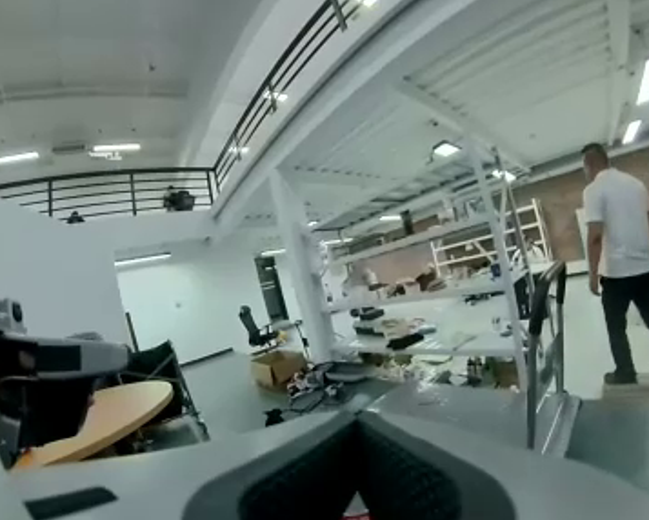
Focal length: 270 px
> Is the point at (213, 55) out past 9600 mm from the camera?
Nope.
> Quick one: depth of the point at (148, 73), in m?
4.171 m.
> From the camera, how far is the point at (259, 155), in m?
3.189 m.
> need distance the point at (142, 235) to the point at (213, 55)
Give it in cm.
332.9 cm.
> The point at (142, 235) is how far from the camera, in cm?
446.0 cm.
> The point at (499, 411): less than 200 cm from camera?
Yep.
